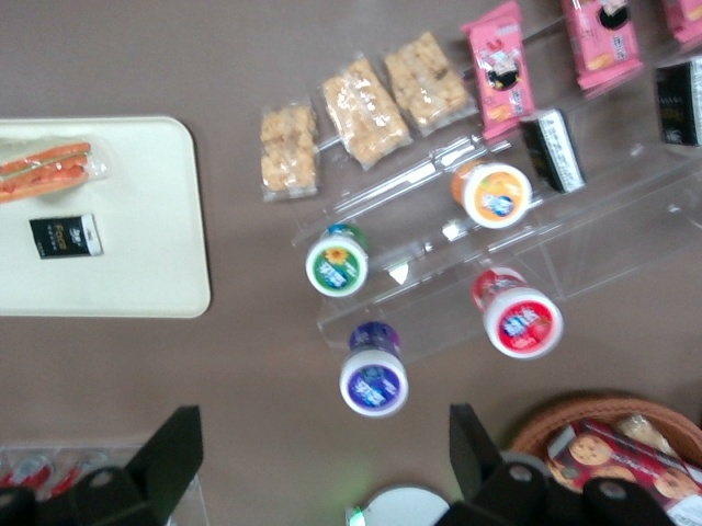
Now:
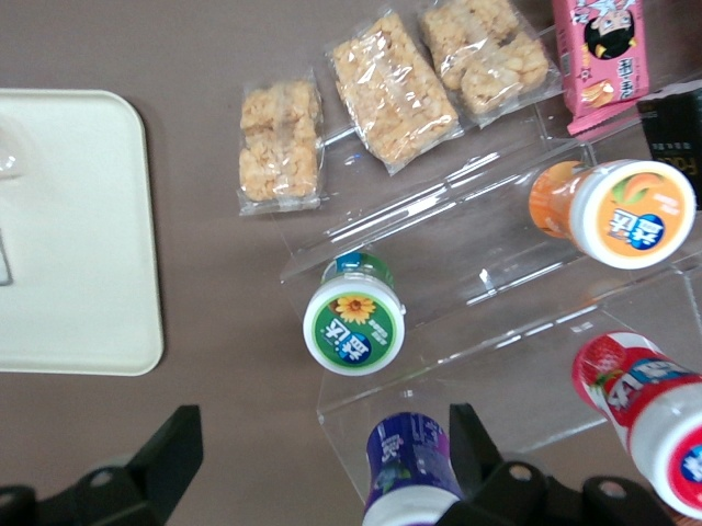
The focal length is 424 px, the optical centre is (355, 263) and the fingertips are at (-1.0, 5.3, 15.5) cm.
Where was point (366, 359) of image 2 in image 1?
[345, 286]
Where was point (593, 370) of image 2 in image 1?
[481, 289]
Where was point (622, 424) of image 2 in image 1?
[484, 313]
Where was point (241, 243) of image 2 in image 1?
[264, 220]
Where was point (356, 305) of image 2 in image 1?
[337, 253]
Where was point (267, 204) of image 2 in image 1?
[281, 193]
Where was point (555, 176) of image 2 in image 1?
[463, 171]
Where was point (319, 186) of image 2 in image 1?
[317, 180]
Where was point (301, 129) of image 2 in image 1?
[303, 141]
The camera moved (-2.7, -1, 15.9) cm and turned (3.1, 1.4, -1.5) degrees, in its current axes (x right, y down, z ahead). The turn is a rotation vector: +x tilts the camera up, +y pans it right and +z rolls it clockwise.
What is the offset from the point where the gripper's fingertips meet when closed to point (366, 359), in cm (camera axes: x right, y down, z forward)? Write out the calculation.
Match in image 1: (345, 286)
Lens distortion: small
Without the rotation = (345, 286) rotated by (-3.1, -1.4, 1.5) degrees = (334, 309)
Shift in y = 309 - 359 = -50 px
Pixels from centre = 309 - 263 = 46 px
Depth = (focal length · move down - pixels from centre · move ahead) / shift = (424 · (-1) - 46 · 15.9) / (-50) = (-424 - 731.4) / (-50) = -1155.4 / (-50) = 23.1 cm
Right of the camera = (x - centre x) · depth / focal length = (366 - 355) · 23.1 / 424 = 0.6 cm
Down from the camera = (y - centre y) · depth / focal length = (359 - 263) · 23.1 / 424 = 5.2 cm
Offset = (right, down, depth) - fingertips = (0.6, 5.2, 23.1) - (-1.0, 5.3, 15.5) = (1.6, -0.1, 7.6) cm
Would the fingertips close on that exact spot? no
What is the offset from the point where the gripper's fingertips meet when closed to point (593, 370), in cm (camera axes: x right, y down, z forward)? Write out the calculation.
Match in image 1: (481, 289)
Lens distortion: small
Without the rotation = (481, 289) rotated by (-3.1, -1.4, 1.5) degrees = (469, 315)
Shift in x = 469 - 593 = -124 px
Pixels from centre = 469 - 355 = 114 px
Depth = (focal length · move right - pixels from centre · move ahead) / shift = (424 · (-2.7) - 114 · 15.9) / (-124) = (-1144.8 - 1812.6) / (-124) = -2957.4 / (-124) = 23.9 cm
Right of the camera ≈ 13.6 cm
Down from the camera ≈ 6.1 cm
Offset = (right, down, depth) - fingertips = (13.6, 6.1, 23.9) - (-1.0, 5.3, 15.5) = (14.6, 0.8, 8.4) cm
Would the fingertips close on that exact spot? no
